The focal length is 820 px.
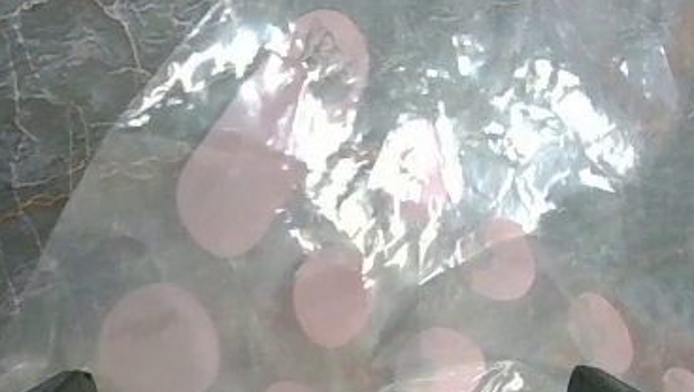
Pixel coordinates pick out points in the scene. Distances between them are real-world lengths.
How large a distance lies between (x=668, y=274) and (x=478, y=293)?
0.090 metres

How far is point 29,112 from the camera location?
16.5 centimetres

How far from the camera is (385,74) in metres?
0.210

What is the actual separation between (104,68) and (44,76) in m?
0.012

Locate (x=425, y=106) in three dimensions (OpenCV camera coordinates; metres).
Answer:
(0.020, -0.023, 0.218)

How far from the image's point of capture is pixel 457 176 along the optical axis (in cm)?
22.7

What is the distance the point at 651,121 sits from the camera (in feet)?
0.888

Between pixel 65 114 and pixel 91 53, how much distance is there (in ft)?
0.044

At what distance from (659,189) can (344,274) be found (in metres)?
0.127

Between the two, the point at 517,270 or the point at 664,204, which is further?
the point at 664,204

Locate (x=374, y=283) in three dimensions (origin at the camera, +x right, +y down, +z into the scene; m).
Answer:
(0.007, 0.024, 0.215)

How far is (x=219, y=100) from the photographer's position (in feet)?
0.613

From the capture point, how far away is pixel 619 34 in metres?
0.257

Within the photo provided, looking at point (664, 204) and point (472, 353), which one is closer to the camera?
point (472, 353)

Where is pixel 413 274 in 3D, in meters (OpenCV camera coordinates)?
(0.018, 0.022, 0.222)

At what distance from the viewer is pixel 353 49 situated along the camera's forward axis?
204 mm

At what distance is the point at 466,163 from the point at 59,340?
0.385 feet

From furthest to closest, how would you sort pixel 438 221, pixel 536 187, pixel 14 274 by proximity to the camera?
pixel 536 187 > pixel 438 221 > pixel 14 274

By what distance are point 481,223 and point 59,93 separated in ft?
0.396

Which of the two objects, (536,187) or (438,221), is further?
(536,187)

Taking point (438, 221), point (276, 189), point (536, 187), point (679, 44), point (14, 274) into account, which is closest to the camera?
point (14, 274)

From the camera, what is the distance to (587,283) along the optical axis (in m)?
0.262

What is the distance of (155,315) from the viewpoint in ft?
0.598
